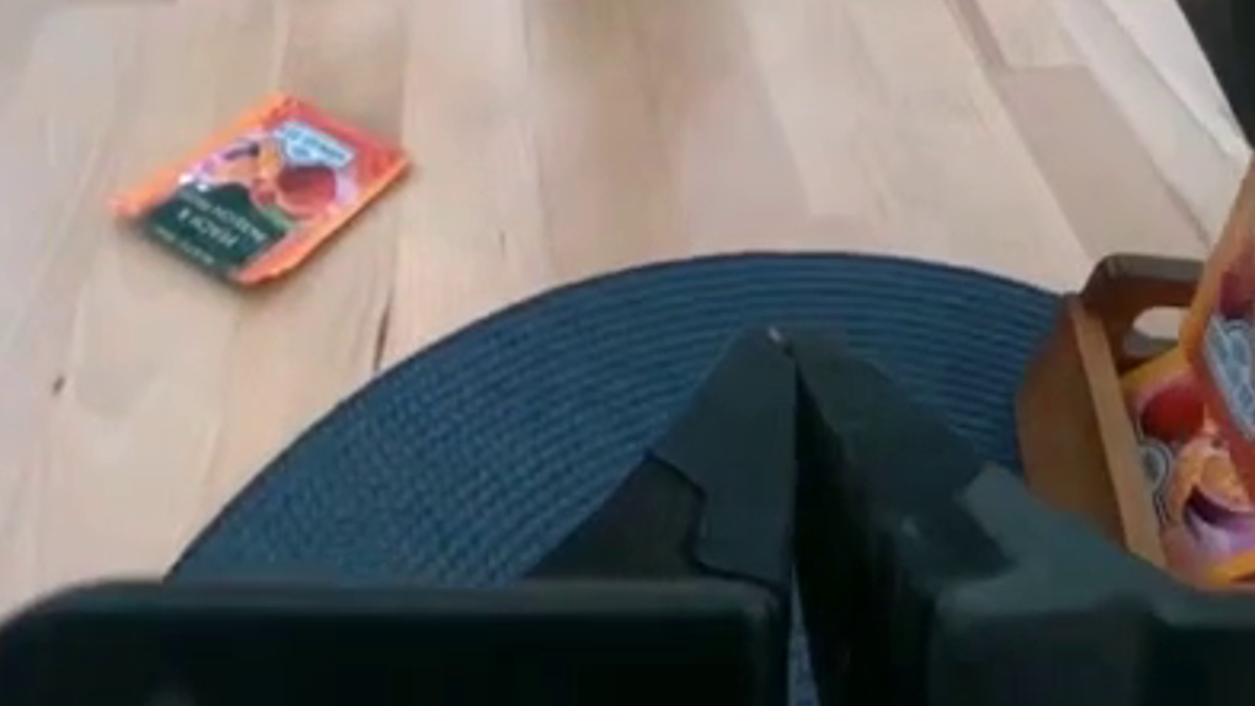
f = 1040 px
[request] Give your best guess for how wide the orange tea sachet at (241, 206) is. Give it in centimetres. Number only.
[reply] 7.2
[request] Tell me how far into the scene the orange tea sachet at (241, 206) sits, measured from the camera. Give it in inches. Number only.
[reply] 13.3
